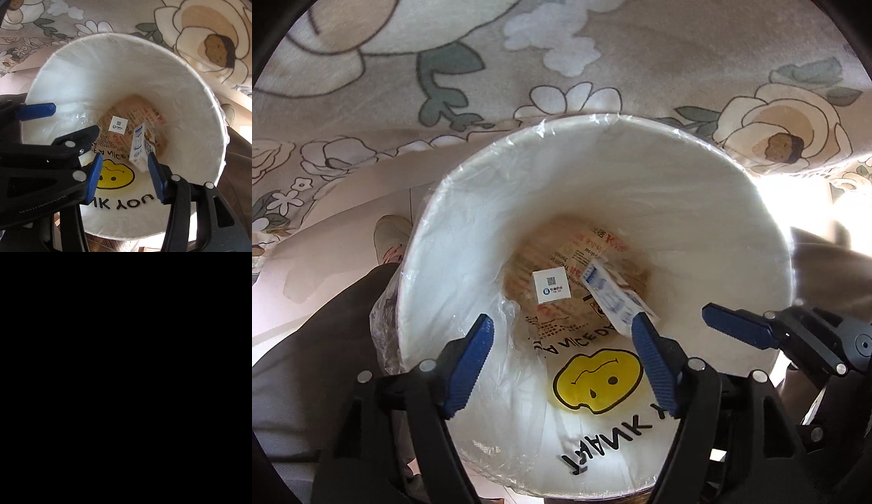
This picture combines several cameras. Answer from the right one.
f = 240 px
distance from camera to the floral bedcover at 524,58? Give it in centimetres. Reply in plain English.

Depth: 4.7 cm.

In the real world, how wide is the small white QR card at 551,286? Give it in centimetres. Reply in plain English.

Maybe 4.3 cm.

